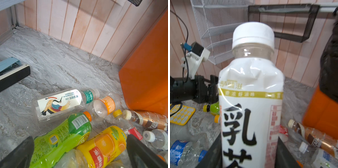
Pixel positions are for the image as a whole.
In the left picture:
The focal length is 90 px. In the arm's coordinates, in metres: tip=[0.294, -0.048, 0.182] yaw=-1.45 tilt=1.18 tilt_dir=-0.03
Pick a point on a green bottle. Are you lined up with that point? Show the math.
Green bottle: at (64, 133)
Where the gripper would land, going straight down: (59, 155)
Gap right in the picture ≈ 0.006 m
Gap up in the picture ≈ 0.035 m
Picture right, in the arm's axes = (cos(yaw), sin(yaw)) = (cos(-1.45), sin(-1.45)) = (0.121, -0.993)
Picture up, in the arm's axes = (-sin(yaw), cos(yaw)) = (0.993, 0.121)
Move = gap right * picture right + gap up * picture up = 0.006 * (0.121, -0.993) + 0.035 * (0.993, 0.121) = (0.035, -0.002) m
New position = tip + move = (0.294, -0.048) + (0.035, -0.002) = (0.329, -0.050) m
Distance to move = sqrt(0.035^2 + (-0.002)^2) = 0.035 m
Lined up (within 0.02 m)? 0.035 >= 0.02, so no
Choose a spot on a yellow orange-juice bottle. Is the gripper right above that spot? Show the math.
Yellow orange-juice bottle: at (105, 145)
Where the gripper would land, going straight down: (59, 155)
Gap right in the picture ≈ 0.104 m
Gap up in the picture ≈ 0.020 m
Picture right, in the arm's axes = (cos(yaw), sin(yaw)) = (cos(-1.45), sin(-1.45)) = (0.121, -0.993)
Picture up, in the arm's axes = (-sin(yaw), cos(yaw)) = (0.993, 0.121)
Move = gap right * picture right + gap up * picture up = 0.104 * (0.121, -0.993) + 0.020 * (0.993, 0.121) = (0.032, -0.101) m
New position = tip + move = (0.294, -0.048) + (0.032, -0.101) = (0.326, -0.149) m
Distance to move = sqrt(0.032^2 + (-0.101)^2) = 0.106 m
Lined up (within 0.02 m)? 0.106 >= 0.02, so no
